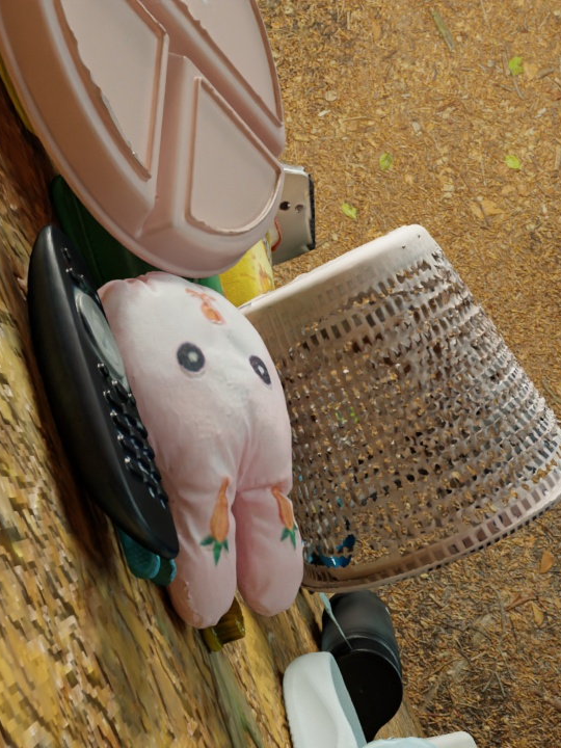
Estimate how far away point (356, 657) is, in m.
0.785
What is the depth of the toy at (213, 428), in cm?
41.5
